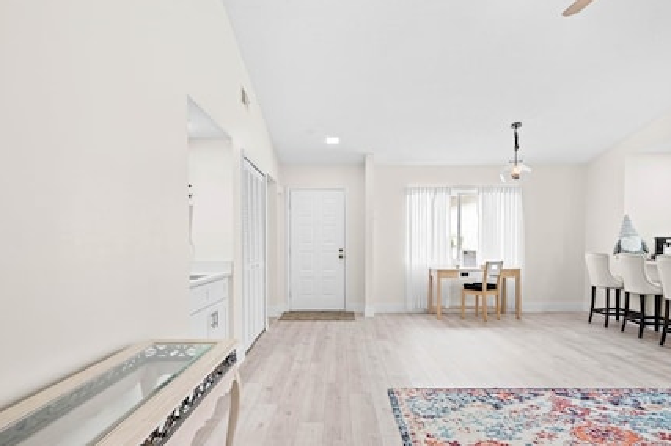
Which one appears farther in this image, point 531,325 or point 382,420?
point 531,325

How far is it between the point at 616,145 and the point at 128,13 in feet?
21.4

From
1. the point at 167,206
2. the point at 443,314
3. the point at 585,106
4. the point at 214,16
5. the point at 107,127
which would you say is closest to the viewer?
the point at 107,127

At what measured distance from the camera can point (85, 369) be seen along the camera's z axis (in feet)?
5.01

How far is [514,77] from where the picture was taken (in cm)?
456

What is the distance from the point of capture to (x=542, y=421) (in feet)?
8.44

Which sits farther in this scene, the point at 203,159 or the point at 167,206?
the point at 203,159

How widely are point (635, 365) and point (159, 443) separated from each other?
14.2ft

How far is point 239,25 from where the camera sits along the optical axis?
3.83 metres

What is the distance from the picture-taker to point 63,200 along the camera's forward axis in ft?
4.92

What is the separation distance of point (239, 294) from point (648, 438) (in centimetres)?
316

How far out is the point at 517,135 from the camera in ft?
19.2

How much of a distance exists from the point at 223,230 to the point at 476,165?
4.78 metres

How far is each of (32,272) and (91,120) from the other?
667 millimetres

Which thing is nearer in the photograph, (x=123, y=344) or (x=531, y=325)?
(x=123, y=344)

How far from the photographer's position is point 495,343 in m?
4.70

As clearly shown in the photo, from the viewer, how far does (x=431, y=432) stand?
2434 mm

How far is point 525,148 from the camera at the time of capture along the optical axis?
248 inches

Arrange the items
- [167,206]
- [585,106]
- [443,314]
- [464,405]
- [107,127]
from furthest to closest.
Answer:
1. [443,314]
2. [585,106]
3. [464,405]
4. [167,206]
5. [107,127]

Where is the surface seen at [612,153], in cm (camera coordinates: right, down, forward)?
(408, -101, 629)

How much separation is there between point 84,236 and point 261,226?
11.6 feet

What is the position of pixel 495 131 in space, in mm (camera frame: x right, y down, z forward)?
(2145, -1208, 5729)

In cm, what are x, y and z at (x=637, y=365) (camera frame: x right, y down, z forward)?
(281, 133, 383)
